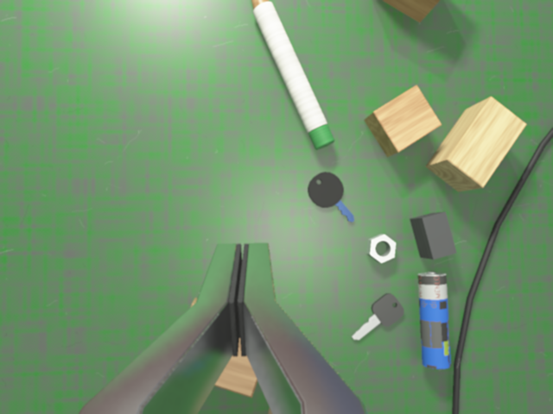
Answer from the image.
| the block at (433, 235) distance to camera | 0.333m |
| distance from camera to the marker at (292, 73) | 0.337m |
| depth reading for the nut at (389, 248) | 0.347m |
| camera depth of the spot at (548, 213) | 0.369m |
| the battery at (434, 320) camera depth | 0.334m |
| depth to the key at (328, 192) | 0.349m |
